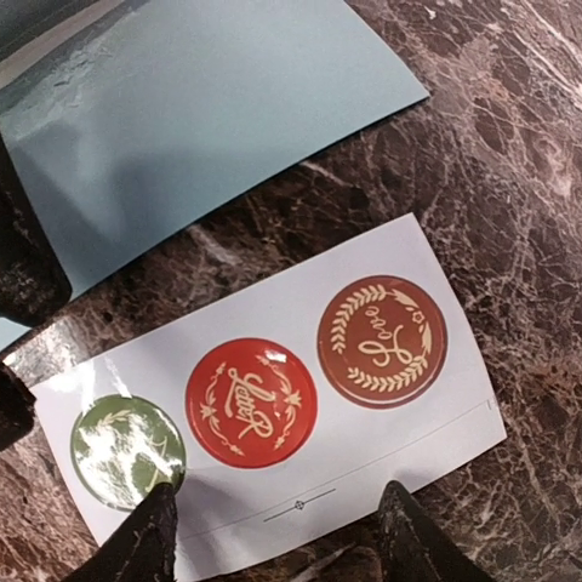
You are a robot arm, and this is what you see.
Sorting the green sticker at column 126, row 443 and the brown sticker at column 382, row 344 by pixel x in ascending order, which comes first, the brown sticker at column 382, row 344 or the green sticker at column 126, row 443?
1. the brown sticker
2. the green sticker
2.
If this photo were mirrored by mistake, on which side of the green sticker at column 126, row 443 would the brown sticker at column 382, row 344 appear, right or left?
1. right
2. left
2.
